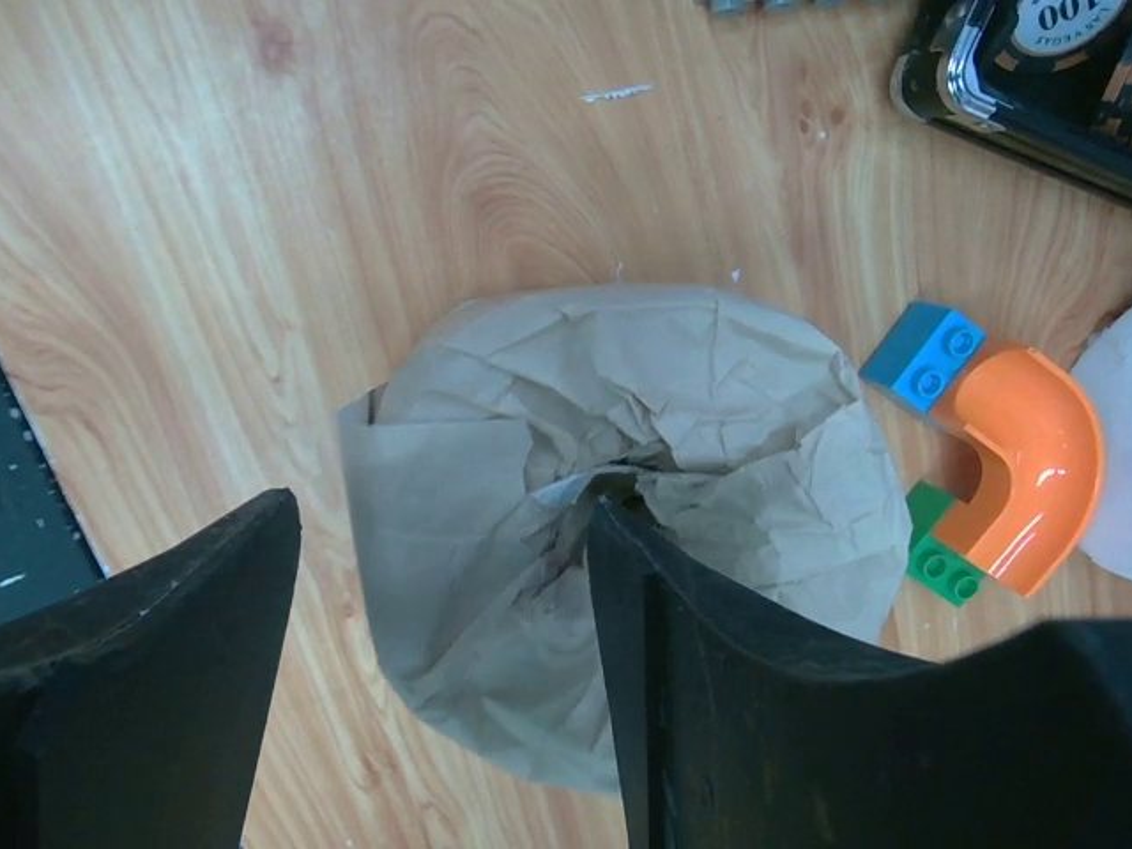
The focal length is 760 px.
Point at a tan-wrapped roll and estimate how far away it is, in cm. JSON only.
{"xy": [718, 513], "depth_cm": 14.0}
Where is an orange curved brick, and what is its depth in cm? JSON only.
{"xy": [1028, 469], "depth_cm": 24.2}
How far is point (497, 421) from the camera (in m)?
0.14
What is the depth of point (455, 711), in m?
0.14
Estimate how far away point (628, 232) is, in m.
0.25
